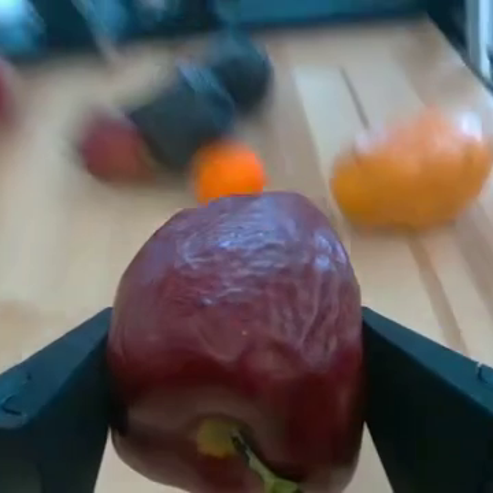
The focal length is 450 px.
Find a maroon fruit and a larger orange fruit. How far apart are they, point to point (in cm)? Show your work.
Maroon fruit: pixel (234, 334), depth ≈ 8.8 cm
Larger orange fruit: pixel (411, 173), depth ≈ 22.2 cm
Offset in the image plane ≈ 11.4 cm
Depth offset = 22.2 - 8.8 = 13.4 cm
Distance = √(offset in the image plane² + depth offset²) = √(11.4² + 13.4²) = 17.6 cm
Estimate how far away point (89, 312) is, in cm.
24.4
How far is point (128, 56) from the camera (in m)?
0.44
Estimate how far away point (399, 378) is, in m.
0.08
